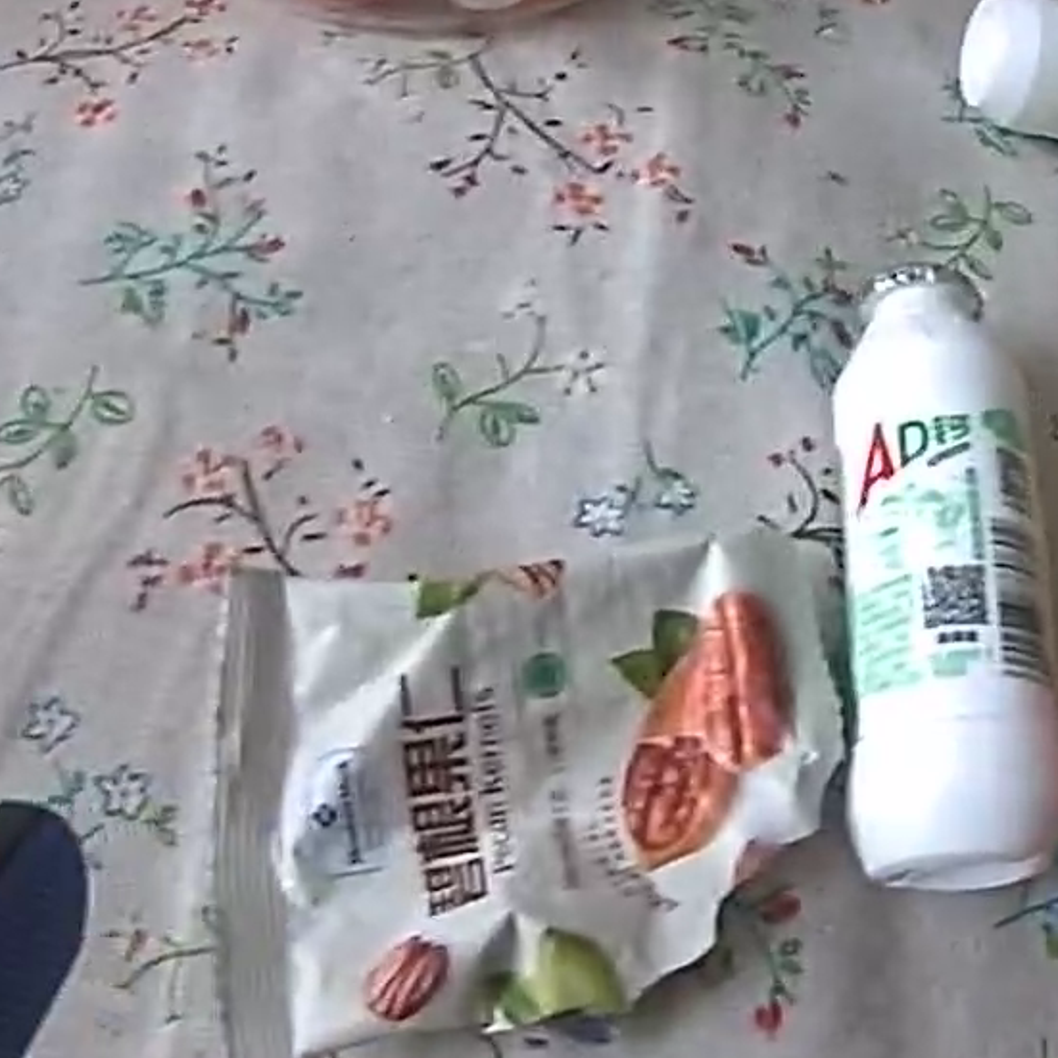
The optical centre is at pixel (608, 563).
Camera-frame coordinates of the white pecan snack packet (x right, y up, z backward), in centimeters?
(-1.1, -4.9, -18.3)
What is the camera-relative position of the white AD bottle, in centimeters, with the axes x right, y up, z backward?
(5.9, -1.9, -18.2)
